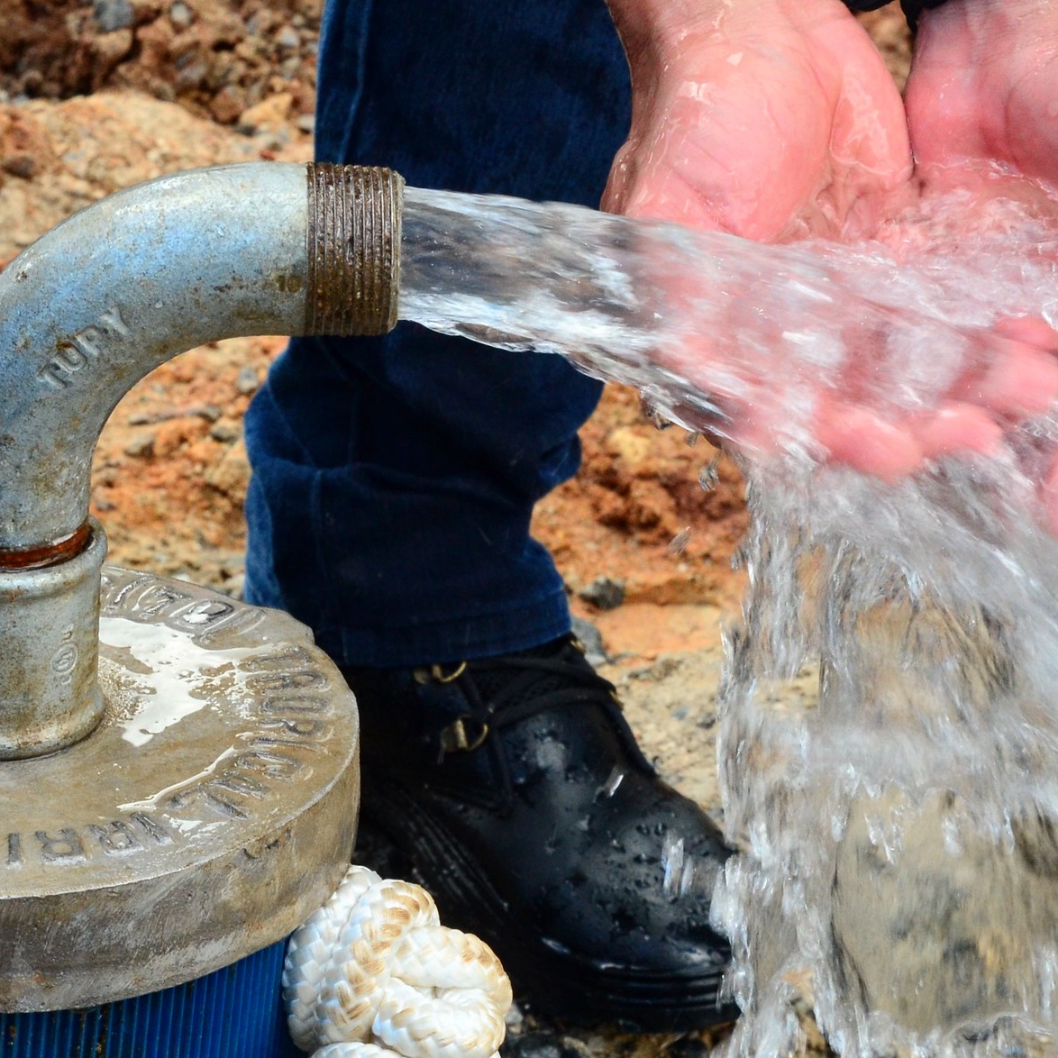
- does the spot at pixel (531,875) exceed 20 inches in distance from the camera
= Yes
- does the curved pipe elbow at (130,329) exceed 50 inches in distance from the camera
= No
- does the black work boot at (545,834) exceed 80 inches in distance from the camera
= No
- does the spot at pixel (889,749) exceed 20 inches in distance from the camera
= Yes
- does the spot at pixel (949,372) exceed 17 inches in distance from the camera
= Yes
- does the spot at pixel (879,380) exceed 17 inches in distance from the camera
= Yes
